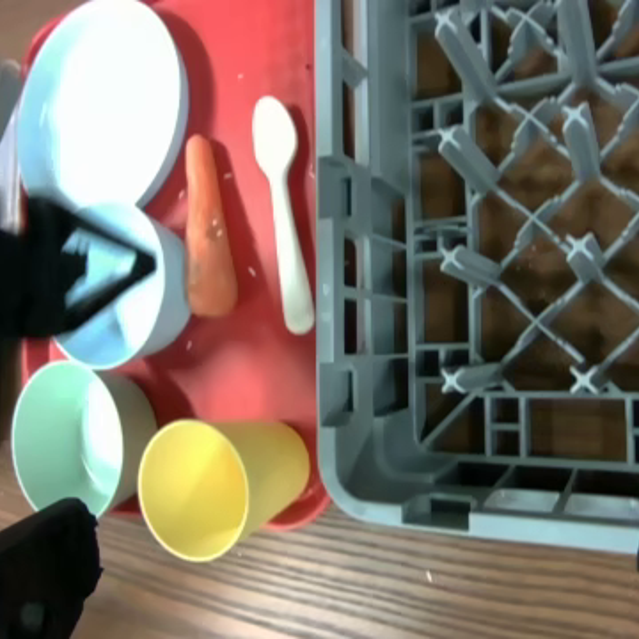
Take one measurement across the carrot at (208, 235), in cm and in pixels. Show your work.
Real size ~ 12.9 cm
Endpoints: (201, 137), (214, 317)
Size in pixels = sqrt((214 - 201)**2 + (317 - 137)**2) = 180 px
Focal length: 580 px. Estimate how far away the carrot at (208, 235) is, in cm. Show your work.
Depth = focal length * real size / size in pixels = 580 * 12.9 / 180 = 41.6 cm
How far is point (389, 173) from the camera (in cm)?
31.5
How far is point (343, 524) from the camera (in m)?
0.367
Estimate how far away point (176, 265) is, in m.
0.390
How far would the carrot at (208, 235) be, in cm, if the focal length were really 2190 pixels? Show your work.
Depth = focal length * real size / size in pixels = 2190 * 12.9 / 180 = 156.9 cm
